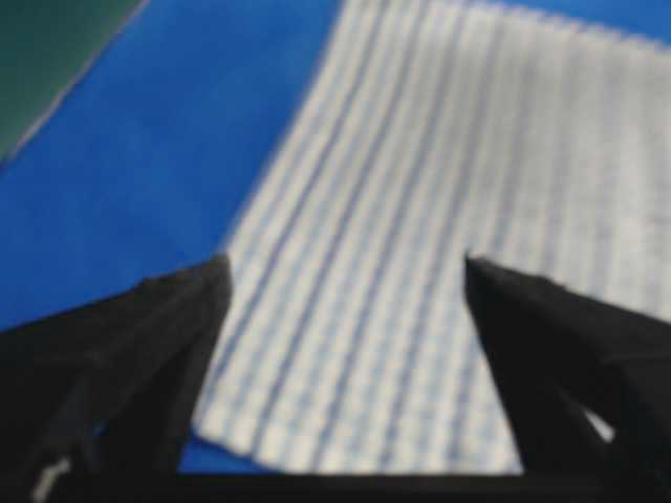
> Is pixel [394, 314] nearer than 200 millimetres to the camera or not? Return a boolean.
false
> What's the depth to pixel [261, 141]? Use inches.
15.5 inches
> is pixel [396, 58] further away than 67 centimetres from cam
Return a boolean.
false
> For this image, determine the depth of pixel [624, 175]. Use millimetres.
389 millimetres
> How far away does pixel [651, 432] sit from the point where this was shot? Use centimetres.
7.5 centimetres
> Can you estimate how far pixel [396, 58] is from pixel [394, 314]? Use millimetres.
195 millimetres
